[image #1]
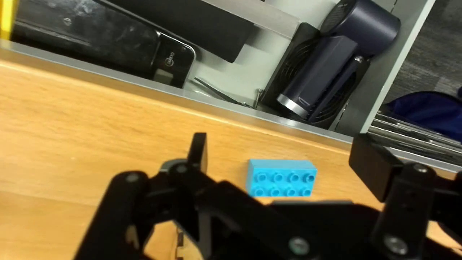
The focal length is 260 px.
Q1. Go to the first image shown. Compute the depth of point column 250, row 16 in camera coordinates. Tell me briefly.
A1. Approximately 32cm.

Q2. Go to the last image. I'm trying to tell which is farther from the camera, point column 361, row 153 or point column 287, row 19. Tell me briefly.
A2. Point column 287, row 19 is the farther one.

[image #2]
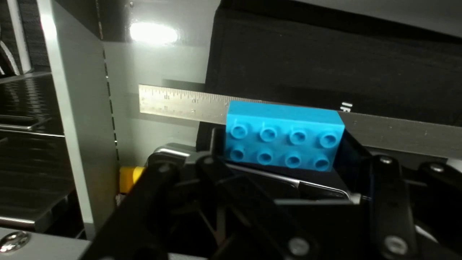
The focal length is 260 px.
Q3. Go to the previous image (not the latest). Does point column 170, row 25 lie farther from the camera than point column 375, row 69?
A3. no

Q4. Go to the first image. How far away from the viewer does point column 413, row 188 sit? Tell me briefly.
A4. The depth is 9cm.

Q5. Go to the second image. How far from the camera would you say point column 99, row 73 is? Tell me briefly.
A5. I'd say 24cm.

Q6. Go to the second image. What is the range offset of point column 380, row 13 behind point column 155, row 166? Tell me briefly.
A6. 8cm behind.

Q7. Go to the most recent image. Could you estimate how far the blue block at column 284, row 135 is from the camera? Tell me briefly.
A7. Estimated at 15cm.

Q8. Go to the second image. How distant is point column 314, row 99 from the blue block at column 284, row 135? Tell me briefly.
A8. Roughly 8cm in a straight line.

